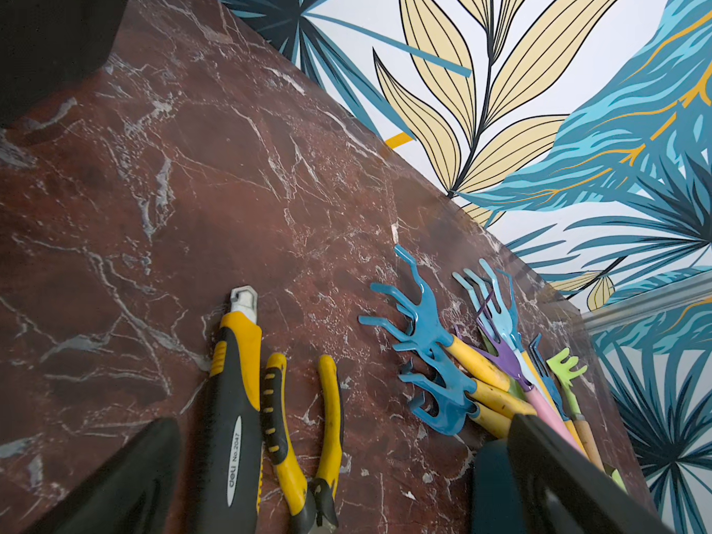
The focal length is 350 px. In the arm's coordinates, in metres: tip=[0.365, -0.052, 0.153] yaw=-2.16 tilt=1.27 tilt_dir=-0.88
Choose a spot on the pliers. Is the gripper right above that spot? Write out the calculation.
Pliers: pixel (309, 496)
Where the gripper would land: (158, 481)
Error right in the picture ≈ 0.082 m
Error up in the picture ≈ -0.003 m
Picture right, in the arm's axes = (cos(yaw), sin(yaw)) = (cos(-2.16), sin(-2.16)) = (-0.556, -0.831)
Picture up, in the arm's axes = (-sin(yaw), cos(yaw)) = (0.831, -0.556)
Move = error right × picture right + error up × picture up = 0.082 × (-0.556, -0.831) + (-0.003) × (0.831, -0.556) = (-0.048, -0.066) m
Goal = tip + move = (0.365, -0.052) + (-0.048, -0.066) = (0.317, -0.118) m
Length of the move = √((-0.048)² + (-0.066)²) = 0.082 m
Lined up (within 0.02 m)? 0.082 ≥ 0.02, so no
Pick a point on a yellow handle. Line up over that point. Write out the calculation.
Yellow handle: pixel (470, 358)
Where the gripper would land: (158, 481)
Error right in the picture ≈ 0.286 m
Error up in the picture ≈ 0.123 m
Picture right, in the arm's axes = (cos(yaw), sin(yaw)) = (cos(-2.16), sin(-2.16)) = (-0.556, -0.831)
Picture up, in the arm's axes = (-sin(yaw), cos(yaw)) = (0.831, -0.556)
Move = error right × picture right + error up × picture up = 0.286 × (-0.556, -0.831) + 0.123 × (0.831, -0.556) = (-0.057, -0.306) m
Goal = tip + move = (0.365, -0.052) + (-0.057, -0.306) = (0.308, -0.358) m
Length of the move = √((-0.057)² + (-0.306)²) = 0.311 m
Lined up before moving (within 0.02 m)? 0.311 ≥ 0.02, so no
